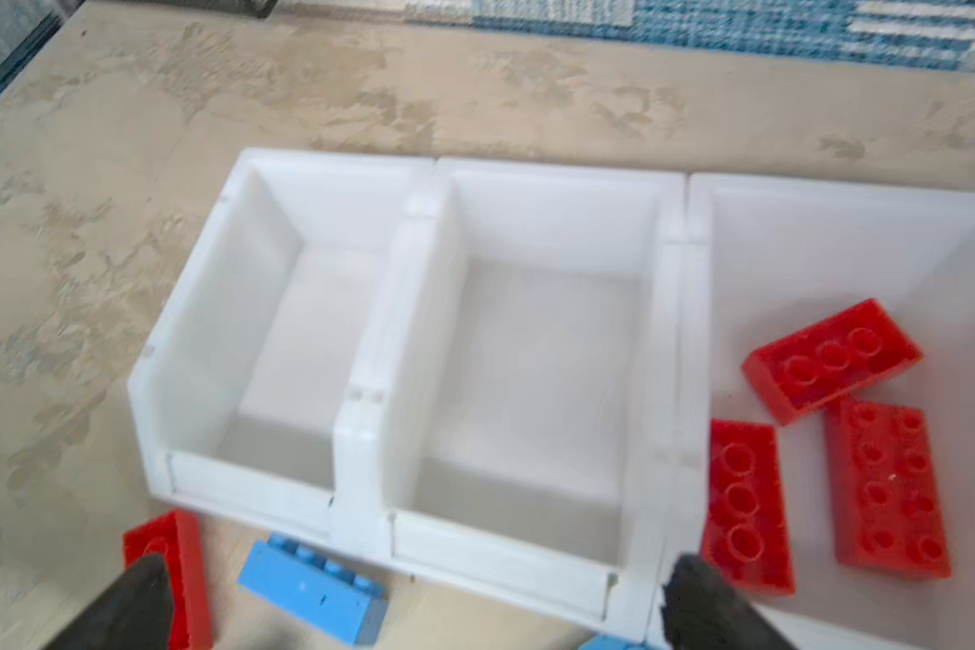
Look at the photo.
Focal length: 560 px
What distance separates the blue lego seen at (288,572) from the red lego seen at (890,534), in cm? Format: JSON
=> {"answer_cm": 24.9}
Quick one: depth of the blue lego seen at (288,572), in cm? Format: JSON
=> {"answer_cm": 25.6}
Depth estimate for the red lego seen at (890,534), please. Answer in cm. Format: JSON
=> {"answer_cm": 21.9}
